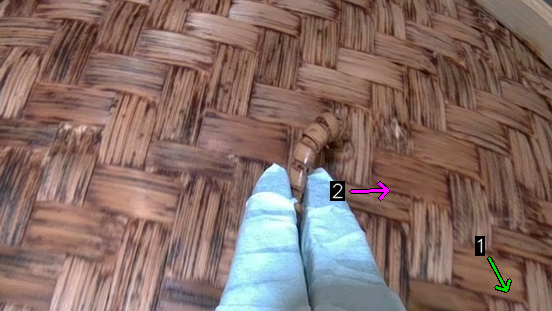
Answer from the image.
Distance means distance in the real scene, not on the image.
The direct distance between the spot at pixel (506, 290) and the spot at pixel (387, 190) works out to 4.6cm.
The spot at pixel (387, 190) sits 15.6cm from the camera.
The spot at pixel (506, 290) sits 14.5cm from the camera.
